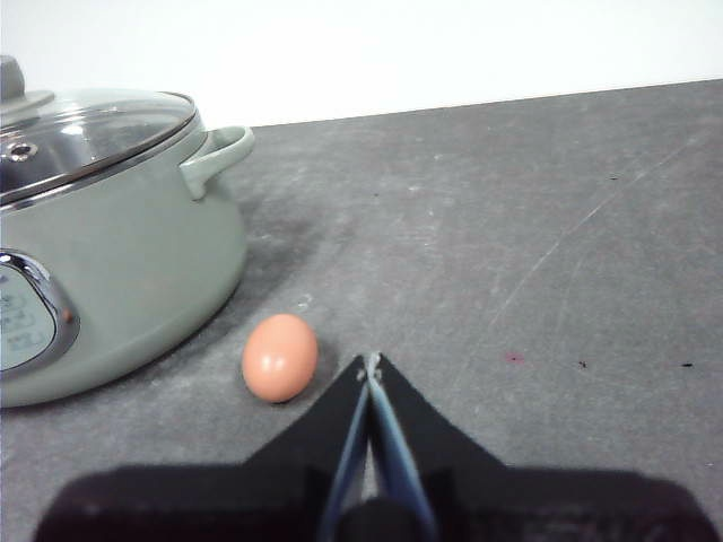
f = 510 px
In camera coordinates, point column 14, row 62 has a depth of 31.9 centimetres.
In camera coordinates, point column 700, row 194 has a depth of 42.3 centimetres.
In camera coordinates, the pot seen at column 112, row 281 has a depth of 29.1 centimetres.
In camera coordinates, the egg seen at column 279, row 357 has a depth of 28.2 centimetres.
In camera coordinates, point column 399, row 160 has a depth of 59.9 centimetres.
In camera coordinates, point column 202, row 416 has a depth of 30.2 centimetres.
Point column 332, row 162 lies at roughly 63.1 centimetres from the camera.
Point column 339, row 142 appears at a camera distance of 69.0 centimetres.
